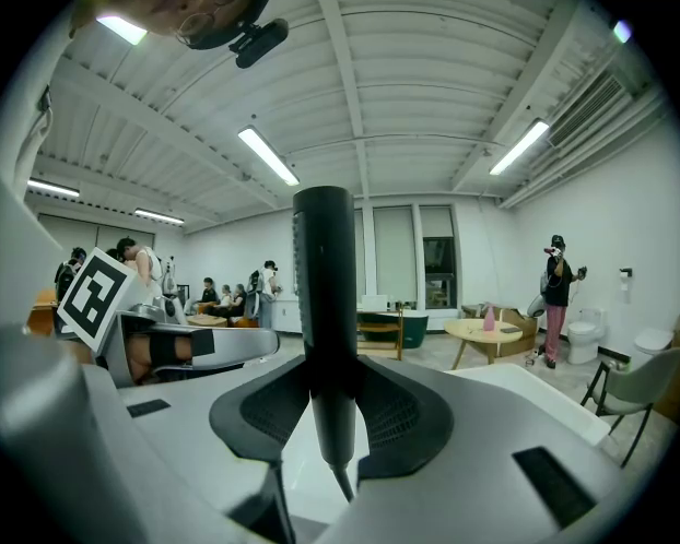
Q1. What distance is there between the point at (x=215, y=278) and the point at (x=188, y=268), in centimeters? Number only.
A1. 134.5

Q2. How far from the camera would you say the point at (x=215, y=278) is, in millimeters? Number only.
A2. 3571

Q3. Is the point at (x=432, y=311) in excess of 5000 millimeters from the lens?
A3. no

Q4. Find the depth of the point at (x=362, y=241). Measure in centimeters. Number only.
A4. 309.1

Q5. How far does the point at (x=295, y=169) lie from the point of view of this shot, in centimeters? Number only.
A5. 227.9

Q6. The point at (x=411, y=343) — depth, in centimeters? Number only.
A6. 220.0

